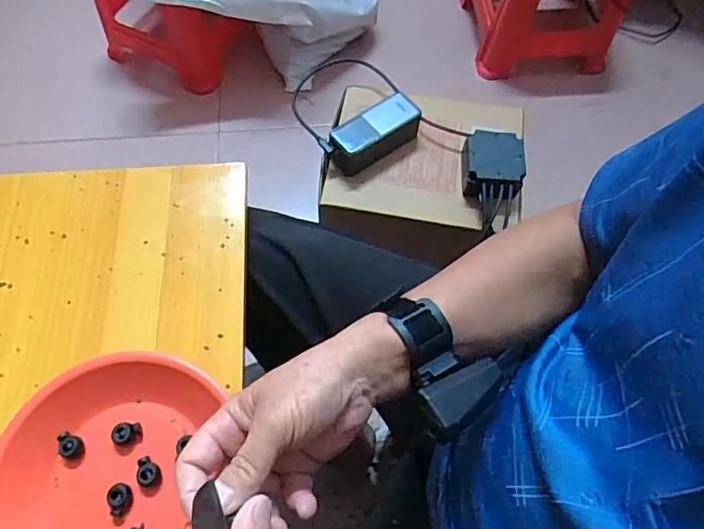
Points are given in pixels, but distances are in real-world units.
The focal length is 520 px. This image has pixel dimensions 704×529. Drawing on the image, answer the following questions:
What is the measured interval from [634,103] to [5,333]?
124.1cm

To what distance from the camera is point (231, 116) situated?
115.5 cm

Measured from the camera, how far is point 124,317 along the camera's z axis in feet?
1.513

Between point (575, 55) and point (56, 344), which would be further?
point (575, 55)

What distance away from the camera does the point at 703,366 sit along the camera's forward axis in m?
0.246

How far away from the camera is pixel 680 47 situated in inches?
45.72

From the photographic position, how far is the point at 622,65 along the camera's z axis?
1.161 m

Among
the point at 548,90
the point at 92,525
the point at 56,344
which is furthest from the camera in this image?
the point at 548,90

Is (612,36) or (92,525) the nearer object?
(92,525)

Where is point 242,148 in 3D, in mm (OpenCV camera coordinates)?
(-242, -255, 1137)

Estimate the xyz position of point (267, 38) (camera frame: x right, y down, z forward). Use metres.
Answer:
(-0.173, -0.458, 1.048)

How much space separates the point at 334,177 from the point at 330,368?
0.450 m

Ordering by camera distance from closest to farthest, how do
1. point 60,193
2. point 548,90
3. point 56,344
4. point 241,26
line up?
1. point 56,344
2. point 60,193
3. point 241,26
4. point 548,90

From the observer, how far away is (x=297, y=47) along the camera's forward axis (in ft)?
3.547

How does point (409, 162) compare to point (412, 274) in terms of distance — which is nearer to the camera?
point (412, 274)

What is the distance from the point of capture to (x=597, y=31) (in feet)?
3.784

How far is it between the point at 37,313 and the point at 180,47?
2.368 ft

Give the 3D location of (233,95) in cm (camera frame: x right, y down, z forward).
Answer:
(-26.1, -36.9, 113.1)

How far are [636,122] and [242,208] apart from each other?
1044 mm

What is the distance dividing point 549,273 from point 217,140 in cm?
89.0

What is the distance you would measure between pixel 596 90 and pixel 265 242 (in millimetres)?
947

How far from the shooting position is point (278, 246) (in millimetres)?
522

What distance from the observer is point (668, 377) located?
26.7 centimetres
